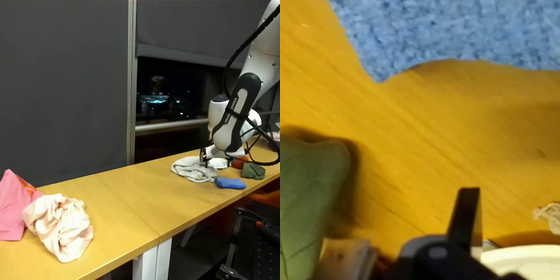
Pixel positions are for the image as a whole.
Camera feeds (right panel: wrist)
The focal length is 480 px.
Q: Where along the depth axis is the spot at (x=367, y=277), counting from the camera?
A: 10.5 cm
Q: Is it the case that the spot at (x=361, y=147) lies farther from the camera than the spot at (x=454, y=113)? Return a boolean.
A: true
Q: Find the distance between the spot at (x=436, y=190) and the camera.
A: 27.3 cm
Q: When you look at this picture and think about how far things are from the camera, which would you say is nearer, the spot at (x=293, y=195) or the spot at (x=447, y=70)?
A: the spot at (x=447, y=70)
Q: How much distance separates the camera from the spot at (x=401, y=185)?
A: 27.9 cm
